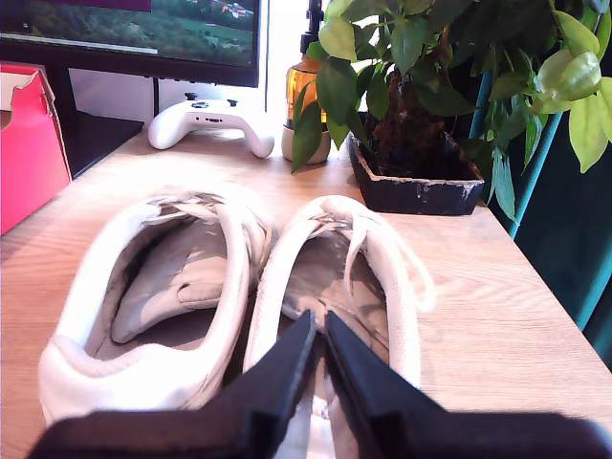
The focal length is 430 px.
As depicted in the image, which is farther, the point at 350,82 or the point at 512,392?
the point at 350,82

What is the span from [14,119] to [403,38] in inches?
12.47

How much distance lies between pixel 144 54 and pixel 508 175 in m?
0.400

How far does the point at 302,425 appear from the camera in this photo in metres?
0.103

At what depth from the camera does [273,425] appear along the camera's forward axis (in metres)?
0.070

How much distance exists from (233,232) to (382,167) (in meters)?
0.284

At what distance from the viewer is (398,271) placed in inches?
8.81

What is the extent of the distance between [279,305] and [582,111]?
343mm

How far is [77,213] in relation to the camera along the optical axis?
422mm

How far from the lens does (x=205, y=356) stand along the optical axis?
19.4cm

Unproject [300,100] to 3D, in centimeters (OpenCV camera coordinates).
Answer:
(-1.2, -14.5, 49.1)

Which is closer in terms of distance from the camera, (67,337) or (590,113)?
(67,337)

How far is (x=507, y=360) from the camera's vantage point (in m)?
0.290

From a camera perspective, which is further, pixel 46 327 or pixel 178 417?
pixel 46 327

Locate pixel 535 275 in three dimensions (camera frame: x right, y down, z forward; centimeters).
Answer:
(19.0, 3.9, 37.1)

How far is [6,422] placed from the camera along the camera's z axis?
9.16 inches

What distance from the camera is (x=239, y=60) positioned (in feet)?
1.366
